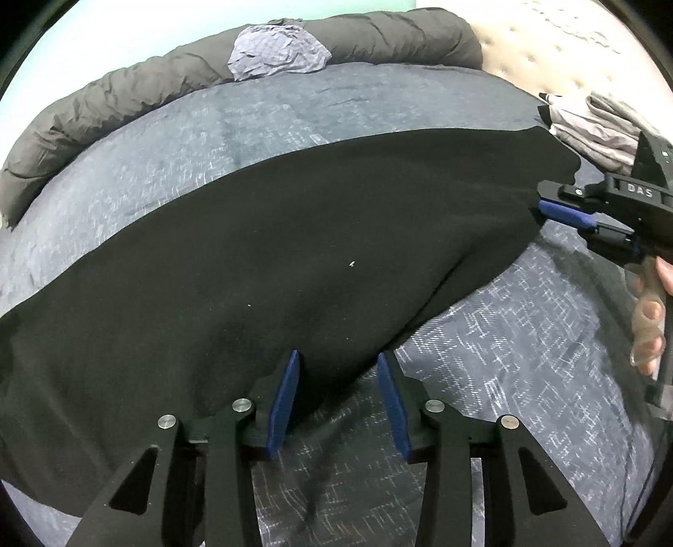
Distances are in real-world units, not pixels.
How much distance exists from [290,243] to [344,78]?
546 mm

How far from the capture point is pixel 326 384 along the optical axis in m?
0.127

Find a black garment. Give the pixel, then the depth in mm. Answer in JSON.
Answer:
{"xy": [294, 235], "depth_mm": 160}

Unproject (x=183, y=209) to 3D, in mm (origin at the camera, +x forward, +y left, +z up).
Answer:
(174, 122, 61)

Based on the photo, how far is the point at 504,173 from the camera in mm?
219

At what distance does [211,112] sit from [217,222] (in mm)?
381

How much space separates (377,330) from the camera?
0.137 meters

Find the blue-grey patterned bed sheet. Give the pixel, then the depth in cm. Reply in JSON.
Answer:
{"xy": [525, 336], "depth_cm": 15.0}

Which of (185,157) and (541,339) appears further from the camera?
(185,157)

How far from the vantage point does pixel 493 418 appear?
0.403 feet

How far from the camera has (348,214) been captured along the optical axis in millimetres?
171

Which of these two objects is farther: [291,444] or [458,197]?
[458,197]

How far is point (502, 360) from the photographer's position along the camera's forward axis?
14.2 cm

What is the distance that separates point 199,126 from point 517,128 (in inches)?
23.76

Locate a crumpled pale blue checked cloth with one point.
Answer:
(277, 52)

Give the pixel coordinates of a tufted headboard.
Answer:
[547, 50]

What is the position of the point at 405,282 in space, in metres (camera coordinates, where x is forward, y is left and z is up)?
(0.149, -0.041, 0.002)

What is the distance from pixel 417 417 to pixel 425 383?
0.246ft

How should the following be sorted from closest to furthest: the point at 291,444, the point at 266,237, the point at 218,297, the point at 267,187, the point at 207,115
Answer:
the point at 291,444
the point at 218,297
the point at 266,237
the point at 267,187
the point at 207,115

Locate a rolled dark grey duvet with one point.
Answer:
[125,105]

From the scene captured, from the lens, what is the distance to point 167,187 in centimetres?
23.1

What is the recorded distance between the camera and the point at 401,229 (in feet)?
0.542
